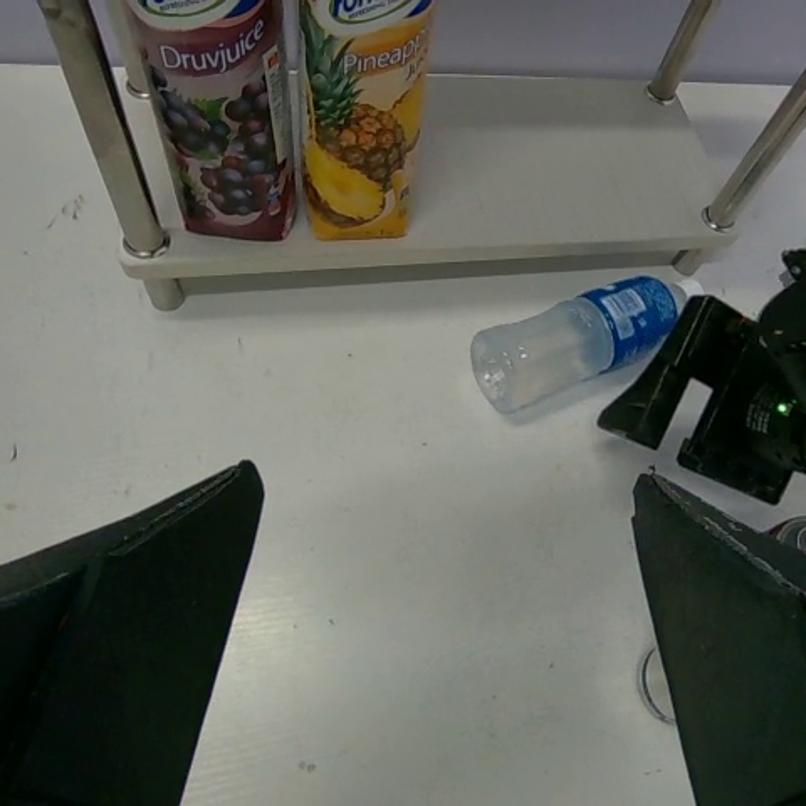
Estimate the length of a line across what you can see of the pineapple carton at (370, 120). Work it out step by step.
Actual span ≈ 7.1 cm
Edge pixels: (303, 120), (420, 120)
Span in pixels = 420 - 303 = 117 px
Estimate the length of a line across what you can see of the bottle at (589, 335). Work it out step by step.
Actual span ≈ 6.2 cm
Edge pixels: (576, 298), (603, 372)
Span in pixels = sqrt((603 - 576)^2 + (372 - 298)^2) = 79 px
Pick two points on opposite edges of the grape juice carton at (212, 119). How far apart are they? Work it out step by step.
Actual span ≈ 7.6 cm
Edge pixels: (158, 124), (291, 112)
Span in pixels = sqrt((291 - 158)^2 + (124 - 112)^2) = 134 px
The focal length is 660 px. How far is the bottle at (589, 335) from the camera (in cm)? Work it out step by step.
Depth = focal length * actual span / span in pixels = 660 * 6.2 / 79 = 51.8 cm
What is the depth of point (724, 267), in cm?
63.6
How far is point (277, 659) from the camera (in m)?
0.411
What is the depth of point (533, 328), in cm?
49.6
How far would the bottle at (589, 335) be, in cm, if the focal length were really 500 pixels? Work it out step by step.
Depth = focal length * actual span / span in pixels = 500 * 6.2 / 79 = 39.2 cm
